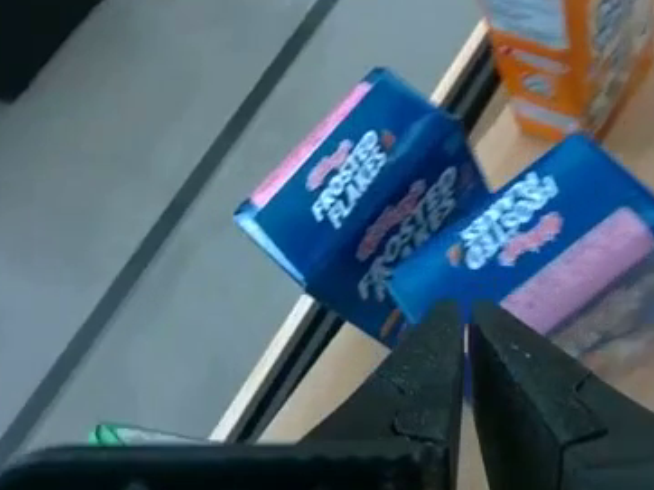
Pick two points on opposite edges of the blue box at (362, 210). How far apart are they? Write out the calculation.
Real span ≈ 6.9 cm
Opposite edges: (305, 290), (436, 108)
Span in the image = sqrt((436 - 305)^2 + (290 - 108)^2) = 224 px
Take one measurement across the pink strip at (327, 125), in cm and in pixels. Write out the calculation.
Real span ≈ 5.4 cm
Opposite edges: (255, 202), (368, 83)
Span in the image = sqrt((368 - 255)^2 + (202 - 83)^2) = 164 px
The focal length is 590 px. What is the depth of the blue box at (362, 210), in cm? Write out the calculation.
Depth = focal length * real span / span in the image = 590 * 6.9 / 224 = 18.2 cm
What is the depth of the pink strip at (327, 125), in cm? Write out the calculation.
Depth = focal length * real span / span in the image = 590 * 5.4 / 164 = 19.4 cm
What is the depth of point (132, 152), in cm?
179.0
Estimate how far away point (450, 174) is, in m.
0.20
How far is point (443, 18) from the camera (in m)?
1.62
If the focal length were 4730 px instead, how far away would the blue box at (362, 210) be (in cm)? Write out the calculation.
Depth = focal length * real span / span in the image = 4730 * 6.9 / 224 = 145.7 cm
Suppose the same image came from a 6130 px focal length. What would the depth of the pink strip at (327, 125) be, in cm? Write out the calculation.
Depth = focal length * real span / span in the image = 6130 * 5.4 / 164 = 201.8 cm
